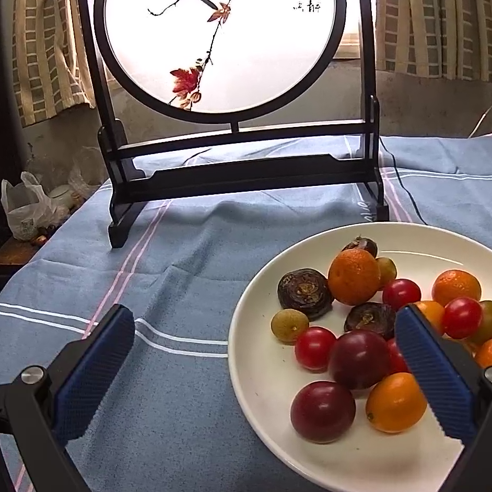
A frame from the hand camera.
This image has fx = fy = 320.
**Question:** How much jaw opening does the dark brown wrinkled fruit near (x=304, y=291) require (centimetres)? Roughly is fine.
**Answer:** 4 centimetres

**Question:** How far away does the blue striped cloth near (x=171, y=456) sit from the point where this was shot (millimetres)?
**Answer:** 163 millimetres

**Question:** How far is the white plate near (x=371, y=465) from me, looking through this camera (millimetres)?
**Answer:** 141 millimetres

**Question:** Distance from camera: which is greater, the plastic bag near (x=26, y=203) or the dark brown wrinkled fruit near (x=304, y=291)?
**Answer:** The plastic bag

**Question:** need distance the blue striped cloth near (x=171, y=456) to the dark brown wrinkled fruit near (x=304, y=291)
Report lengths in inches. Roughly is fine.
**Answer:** 6 inches

